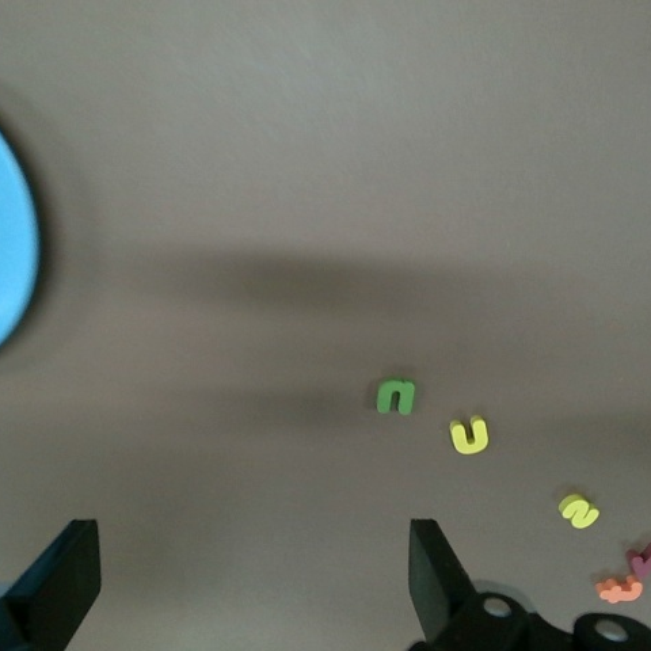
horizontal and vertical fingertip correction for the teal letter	Right: 7.8 cm and up: 0.9 cm
